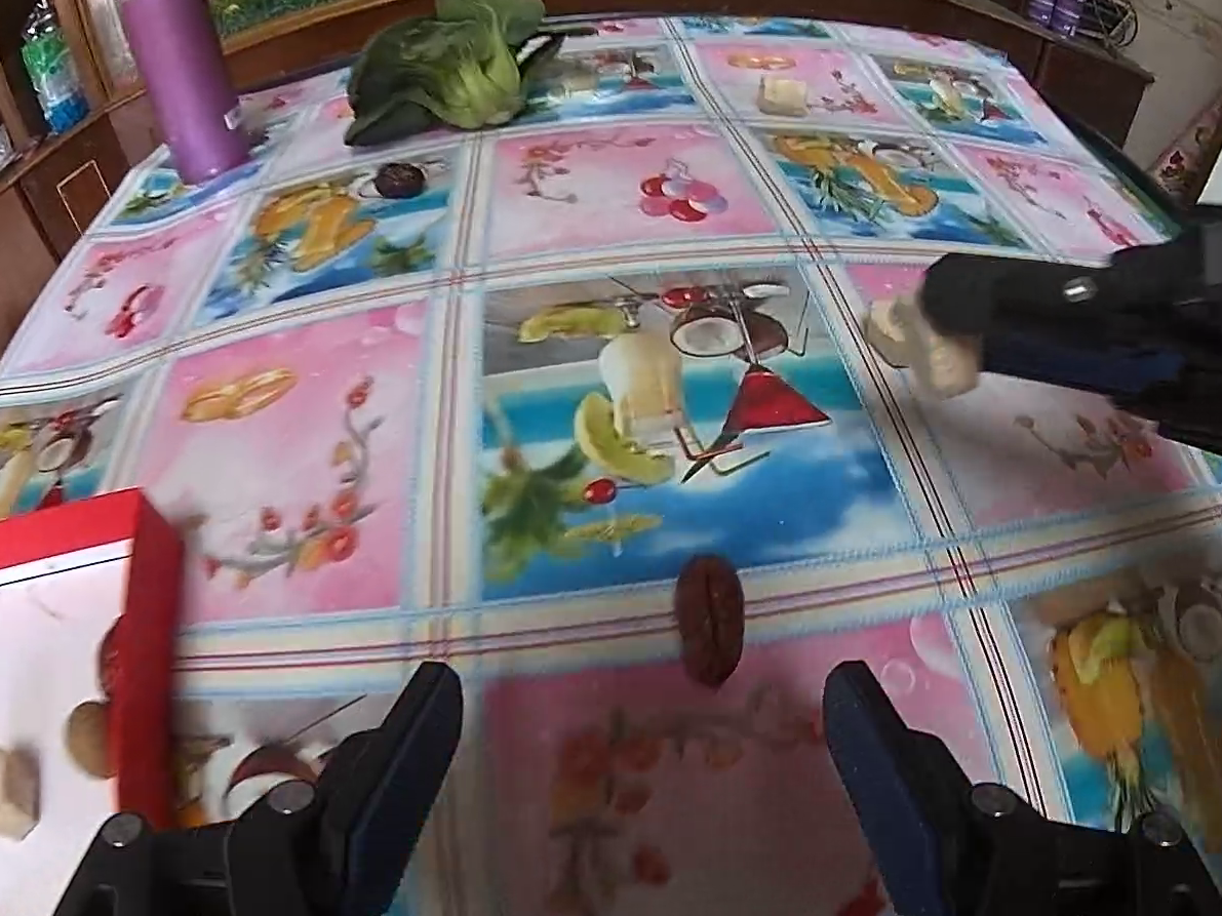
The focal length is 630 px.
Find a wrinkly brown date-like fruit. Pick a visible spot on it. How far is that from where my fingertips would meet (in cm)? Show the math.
Where the fingertips would meet: at (638, 676), depth ≈ 13.1 cm
Wrinkly brown date-like fruit: at (709, 619), depth ≈ 14.5 cm
Forward = object depth - fingertip depth = 14.5 - 13.1 = 1.4 cm
Right of the fingertips ≈ 1.6 cm
Down from the fingertips ≈ -1.0 cm
Total distance = √(forward² + right² + down²) = √(1.4² + 1.6² + (-1.0)²) = 2.3 cm
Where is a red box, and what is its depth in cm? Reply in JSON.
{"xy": [153, 658], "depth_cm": 13.6}
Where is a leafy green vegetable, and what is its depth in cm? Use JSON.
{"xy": [442, 68], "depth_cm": 27.3}
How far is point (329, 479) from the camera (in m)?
0.182
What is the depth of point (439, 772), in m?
0.099
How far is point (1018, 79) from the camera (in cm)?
40.1
